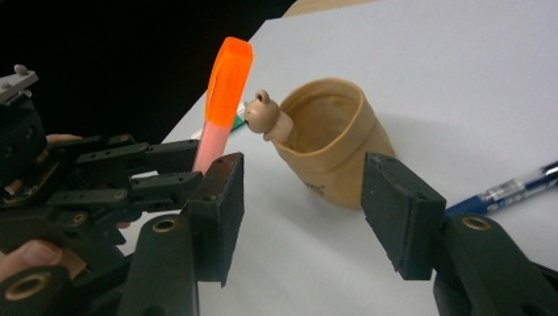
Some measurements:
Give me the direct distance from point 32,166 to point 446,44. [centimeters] approximately 35 cm
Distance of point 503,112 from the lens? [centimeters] approximately 20 cm
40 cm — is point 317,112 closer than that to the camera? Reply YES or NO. YES
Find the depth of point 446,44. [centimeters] approximately 27 cm
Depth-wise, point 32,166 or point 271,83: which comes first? point 32,166
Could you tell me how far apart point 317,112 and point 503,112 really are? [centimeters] approximately 13 cm
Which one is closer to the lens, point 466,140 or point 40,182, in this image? point 40,182
